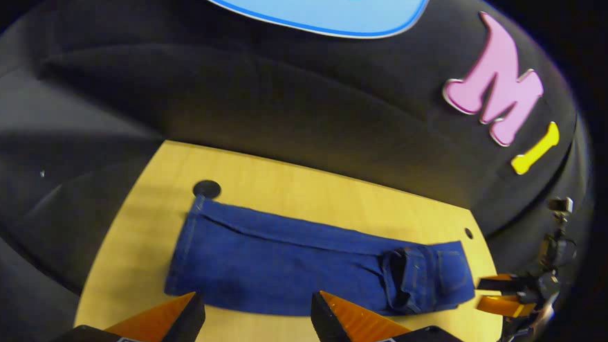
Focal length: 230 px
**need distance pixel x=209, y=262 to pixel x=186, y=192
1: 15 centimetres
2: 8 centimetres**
1

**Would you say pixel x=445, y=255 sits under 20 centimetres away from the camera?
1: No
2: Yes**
1

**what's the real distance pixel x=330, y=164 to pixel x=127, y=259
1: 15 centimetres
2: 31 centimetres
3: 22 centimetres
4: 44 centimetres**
4

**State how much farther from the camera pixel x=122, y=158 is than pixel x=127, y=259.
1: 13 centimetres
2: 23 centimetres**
1

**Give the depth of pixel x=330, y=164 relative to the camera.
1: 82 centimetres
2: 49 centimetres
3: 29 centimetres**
2

